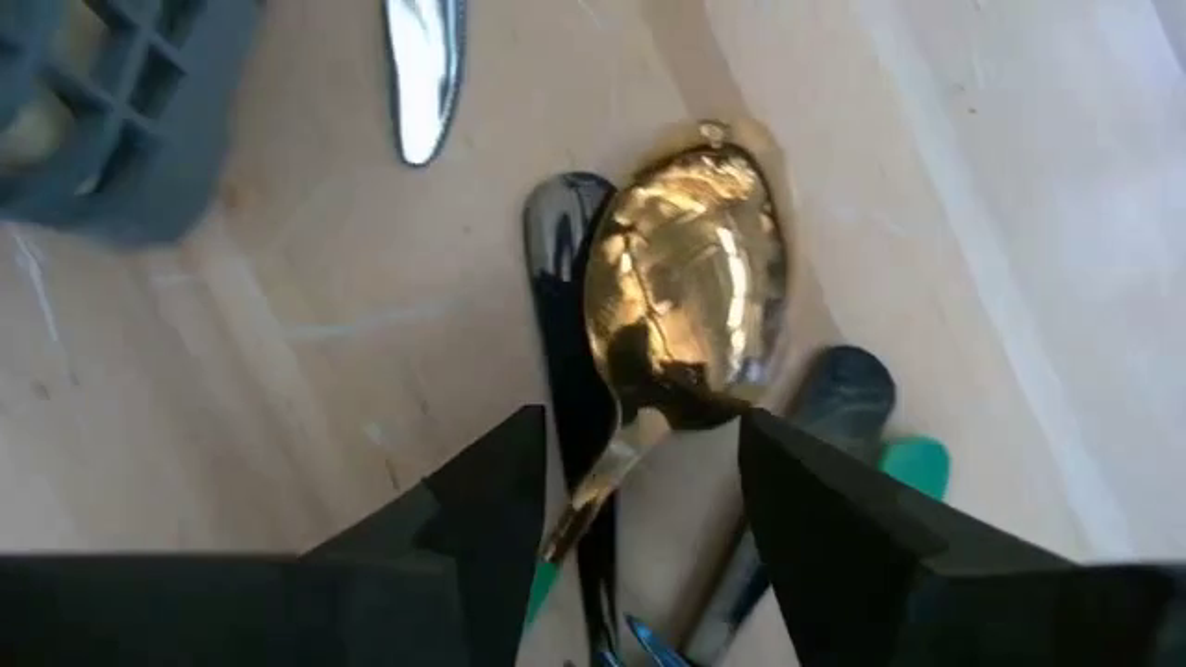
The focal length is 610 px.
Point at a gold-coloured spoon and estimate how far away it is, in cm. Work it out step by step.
Position in the image: (686, 275)
Endpoints: (590, 340), (769, 369)
Apparent span = sqrt((769 - 590)^2 + (369 - 340)^2) = 181 px
Physical span: about 3.0 cm
Depth = focal length * physical span / apparent span = 610 * 3.0 / 181 = 10.1 cm
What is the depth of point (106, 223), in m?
0.08
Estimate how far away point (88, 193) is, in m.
0.07
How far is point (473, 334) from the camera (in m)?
0.11
